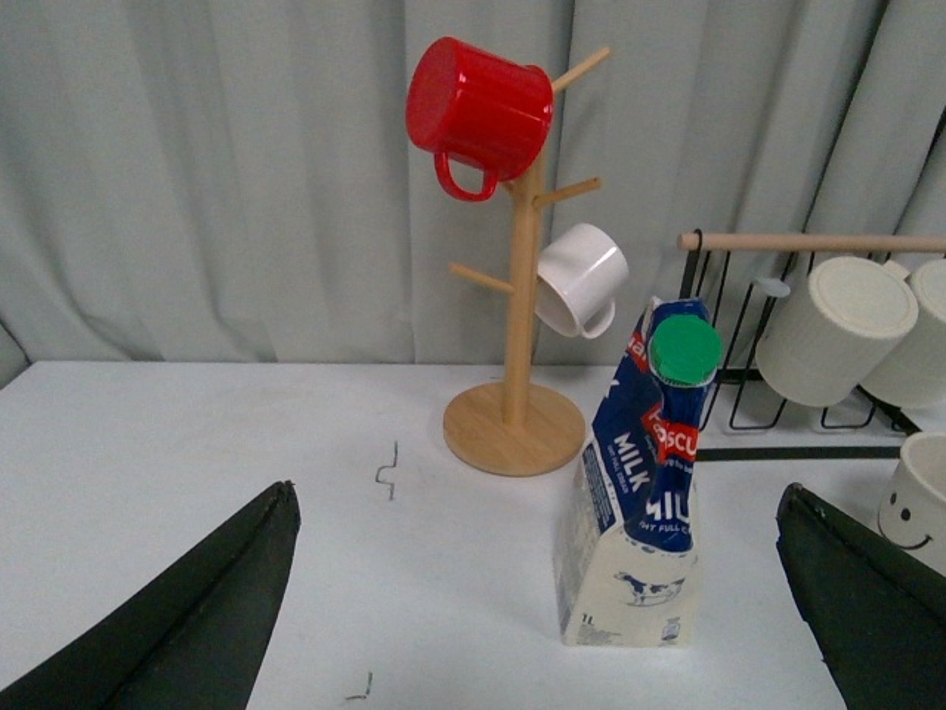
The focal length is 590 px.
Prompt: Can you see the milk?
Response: yes

